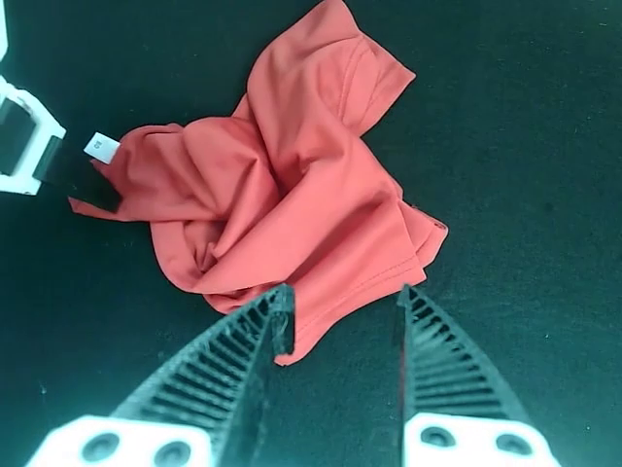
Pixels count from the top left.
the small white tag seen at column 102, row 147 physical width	0.018 m
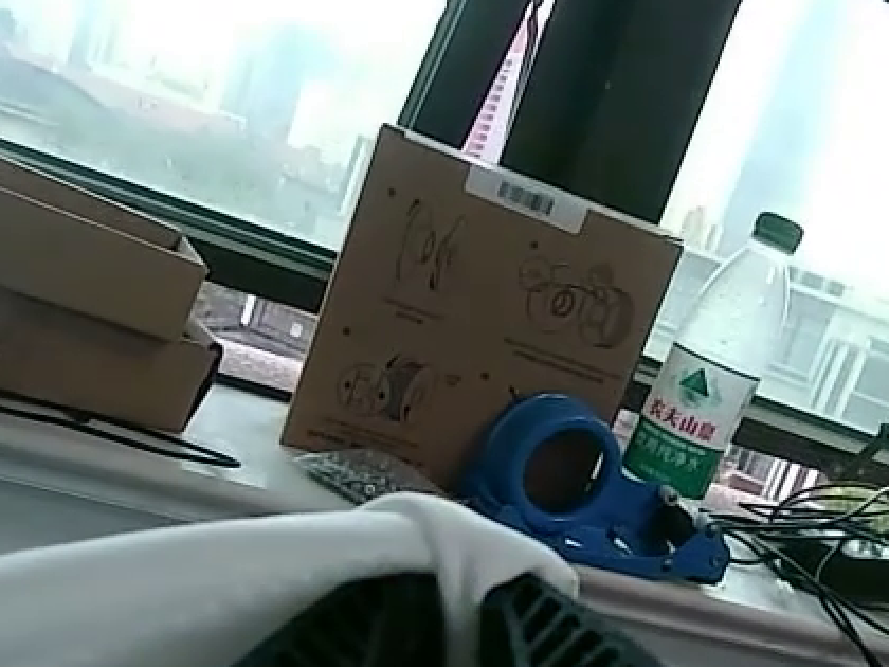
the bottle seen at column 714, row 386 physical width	0.058 m
